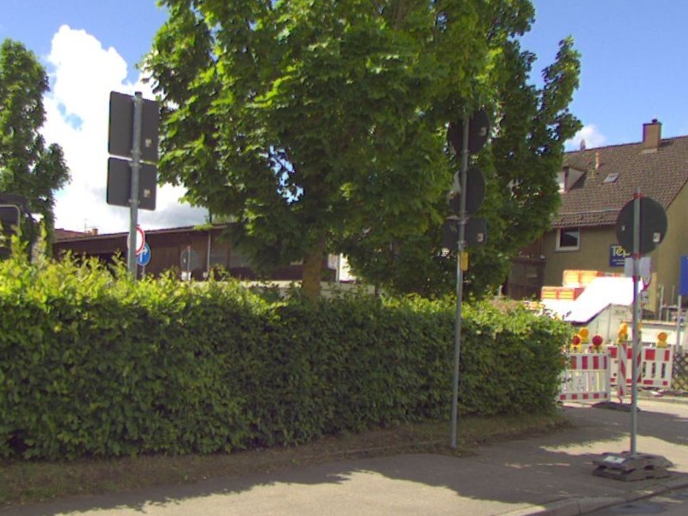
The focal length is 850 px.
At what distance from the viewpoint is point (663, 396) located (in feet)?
66.2

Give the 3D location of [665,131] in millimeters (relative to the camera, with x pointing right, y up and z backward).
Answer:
(15487, 5851, -46534)

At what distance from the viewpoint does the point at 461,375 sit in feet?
38.1

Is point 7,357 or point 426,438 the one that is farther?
point 426,438

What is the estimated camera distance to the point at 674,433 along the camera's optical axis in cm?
1378

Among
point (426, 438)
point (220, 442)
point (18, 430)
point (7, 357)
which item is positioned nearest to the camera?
point (7, 357)

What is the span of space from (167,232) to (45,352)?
1334 inches

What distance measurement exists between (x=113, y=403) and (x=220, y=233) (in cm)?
315

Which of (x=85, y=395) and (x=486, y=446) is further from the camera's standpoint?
(x=486, y=446)

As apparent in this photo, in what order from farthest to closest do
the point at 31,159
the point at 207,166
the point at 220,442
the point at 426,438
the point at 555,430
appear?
1. the point at 31,159
2. the point at 555,430
3. the point at 426,438
4. the point at 207,166
5. the point at 220,442

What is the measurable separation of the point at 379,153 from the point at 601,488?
15.3ft

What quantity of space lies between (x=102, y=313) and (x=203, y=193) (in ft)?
11.0

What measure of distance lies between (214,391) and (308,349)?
135 cm

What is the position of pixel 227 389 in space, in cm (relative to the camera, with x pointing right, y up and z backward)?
(-114, -124, -826)

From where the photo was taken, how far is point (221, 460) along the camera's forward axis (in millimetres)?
7824

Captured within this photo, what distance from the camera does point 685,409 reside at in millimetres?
17353

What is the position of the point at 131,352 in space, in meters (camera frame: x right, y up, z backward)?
(-1.88, -0.80, -7.33)

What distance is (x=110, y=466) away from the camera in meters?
6.94

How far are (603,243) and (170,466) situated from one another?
3658cm

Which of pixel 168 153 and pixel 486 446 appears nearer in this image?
pixel 168 153

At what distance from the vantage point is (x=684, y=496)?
8.65m

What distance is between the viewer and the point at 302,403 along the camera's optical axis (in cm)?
914

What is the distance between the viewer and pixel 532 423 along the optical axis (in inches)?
498
